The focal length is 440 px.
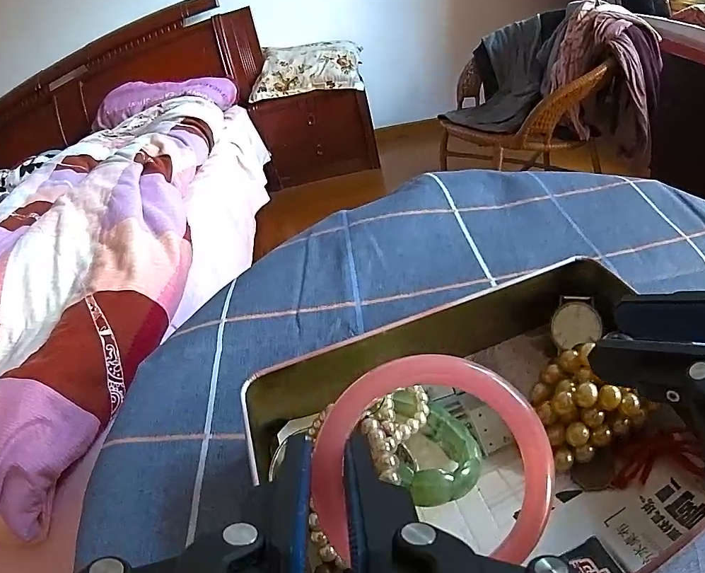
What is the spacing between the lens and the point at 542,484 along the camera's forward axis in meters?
0.12

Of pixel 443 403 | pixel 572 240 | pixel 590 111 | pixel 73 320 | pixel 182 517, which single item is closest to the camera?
pixel 182 517

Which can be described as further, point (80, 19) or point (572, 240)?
point (80, 19)

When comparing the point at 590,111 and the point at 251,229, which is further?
the point at 251,229

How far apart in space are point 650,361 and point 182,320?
61.5 cm

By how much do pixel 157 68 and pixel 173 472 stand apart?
6.950 feet

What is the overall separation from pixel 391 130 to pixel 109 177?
183.9 centimetres

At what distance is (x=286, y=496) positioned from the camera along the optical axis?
85mm

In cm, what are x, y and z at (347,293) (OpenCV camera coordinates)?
(-0.3, 0.4, 29.0)

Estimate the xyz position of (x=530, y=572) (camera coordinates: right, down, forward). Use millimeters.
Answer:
(33, 50, 61)

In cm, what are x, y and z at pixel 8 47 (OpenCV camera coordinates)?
(-190.0, -146.6, 162.3)

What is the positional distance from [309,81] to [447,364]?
6.198ft

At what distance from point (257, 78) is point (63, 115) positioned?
104.8 centimetres

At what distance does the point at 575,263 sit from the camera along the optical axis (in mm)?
215

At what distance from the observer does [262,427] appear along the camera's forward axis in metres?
0.19

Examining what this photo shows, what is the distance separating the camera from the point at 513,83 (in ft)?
3.98

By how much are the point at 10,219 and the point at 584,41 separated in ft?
4.80

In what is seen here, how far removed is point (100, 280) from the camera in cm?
52.2

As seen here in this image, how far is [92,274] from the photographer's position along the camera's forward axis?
1.809 ft

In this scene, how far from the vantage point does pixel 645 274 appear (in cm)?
25.6

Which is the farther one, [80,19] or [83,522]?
[80,19]

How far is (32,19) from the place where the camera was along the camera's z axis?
1580 millimetres

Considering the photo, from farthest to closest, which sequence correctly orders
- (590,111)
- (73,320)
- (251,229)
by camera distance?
1. (251,229)
2. (590,111)
3. (73,320)
